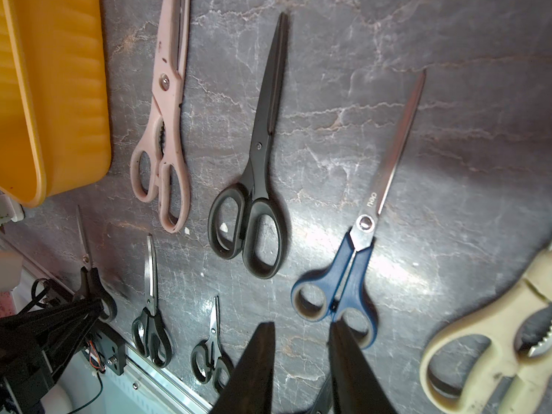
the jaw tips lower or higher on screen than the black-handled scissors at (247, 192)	lower
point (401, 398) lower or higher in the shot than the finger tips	lower
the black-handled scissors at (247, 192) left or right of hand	left
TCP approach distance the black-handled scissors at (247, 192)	109 millimetres
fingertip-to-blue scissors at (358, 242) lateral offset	right: 38 millimetres
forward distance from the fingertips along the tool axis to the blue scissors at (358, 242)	71 millimetres
